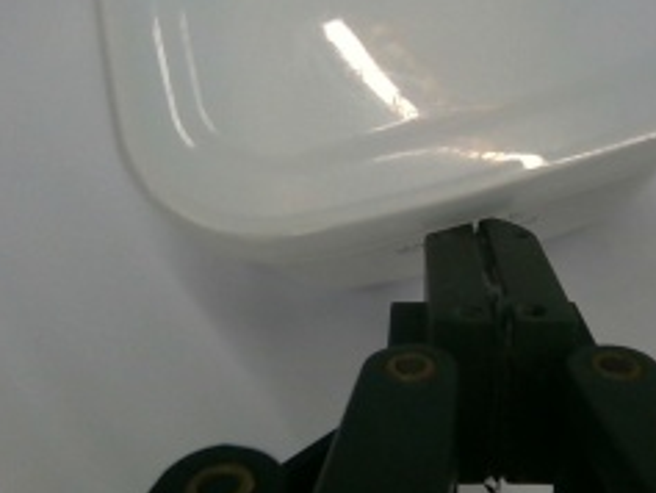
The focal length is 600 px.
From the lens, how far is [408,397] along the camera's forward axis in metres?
0.069

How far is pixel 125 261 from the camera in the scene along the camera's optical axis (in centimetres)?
17.2

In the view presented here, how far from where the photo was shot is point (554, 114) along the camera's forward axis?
15.0cm

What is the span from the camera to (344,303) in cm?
15.4

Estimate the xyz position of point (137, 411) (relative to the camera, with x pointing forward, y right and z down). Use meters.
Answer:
(0.160, -0.047, 0.041)

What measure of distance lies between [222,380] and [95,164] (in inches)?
2.87

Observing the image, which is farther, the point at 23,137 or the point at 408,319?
the point at 23,137

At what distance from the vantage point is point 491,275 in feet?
0.302

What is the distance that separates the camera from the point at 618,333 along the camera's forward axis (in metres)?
0.135

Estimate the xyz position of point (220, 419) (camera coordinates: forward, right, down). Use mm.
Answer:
(155, -26, 43)

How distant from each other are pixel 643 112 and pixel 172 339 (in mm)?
134

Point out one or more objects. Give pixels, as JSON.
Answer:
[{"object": "container", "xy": [422, 40]}]

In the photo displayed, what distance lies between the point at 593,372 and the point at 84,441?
0.135 m

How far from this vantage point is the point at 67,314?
0.172m

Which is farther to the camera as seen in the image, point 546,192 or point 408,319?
point 546,192

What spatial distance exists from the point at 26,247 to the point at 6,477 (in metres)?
0.059

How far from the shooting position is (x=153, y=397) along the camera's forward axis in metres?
0.160
